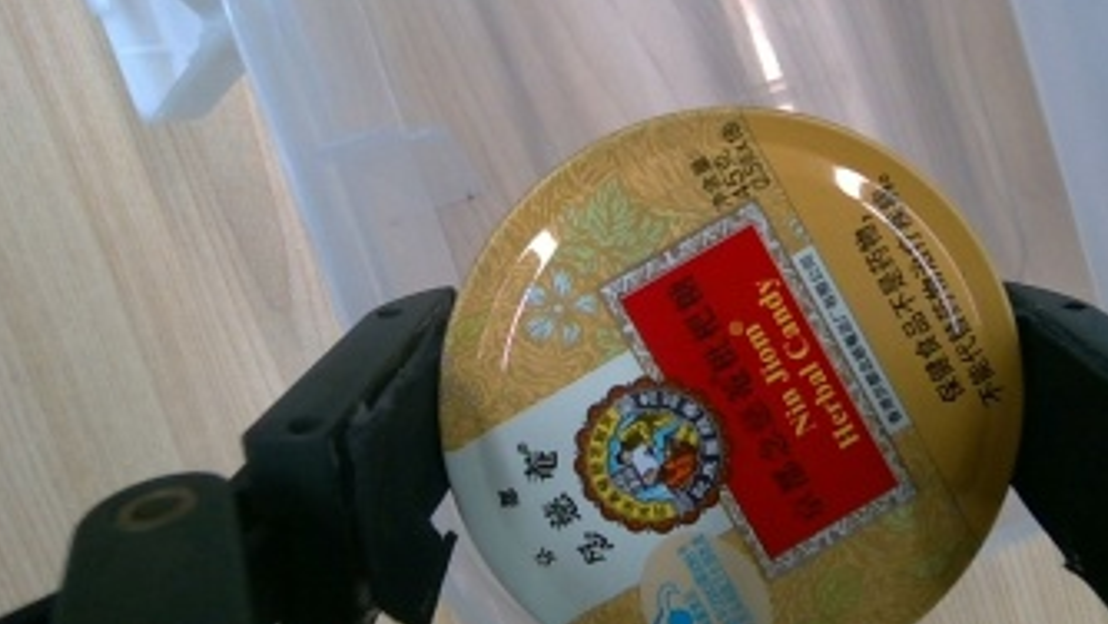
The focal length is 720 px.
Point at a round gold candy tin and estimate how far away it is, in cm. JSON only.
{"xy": [728, 409], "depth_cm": 8.1}
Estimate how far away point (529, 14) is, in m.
0.211
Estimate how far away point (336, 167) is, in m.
0.204
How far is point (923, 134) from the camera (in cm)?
23.2
